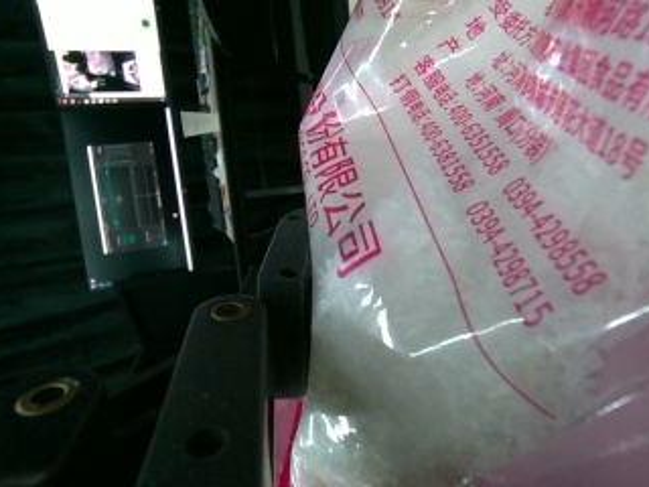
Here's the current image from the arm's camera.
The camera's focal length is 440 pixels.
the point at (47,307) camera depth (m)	2.20
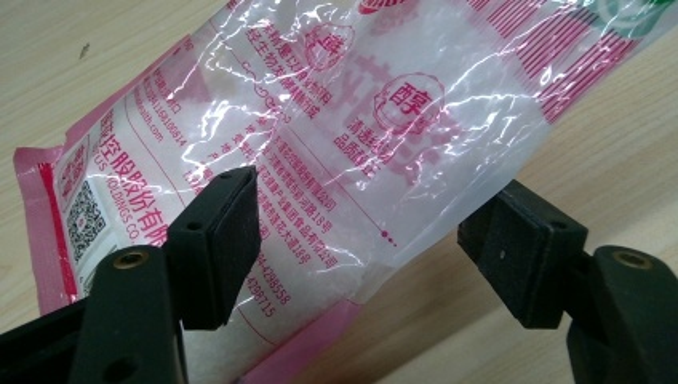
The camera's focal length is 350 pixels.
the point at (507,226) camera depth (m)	0.08
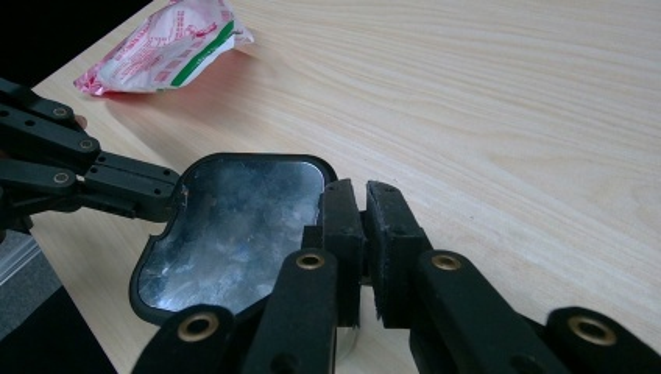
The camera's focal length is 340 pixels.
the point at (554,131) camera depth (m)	0.22
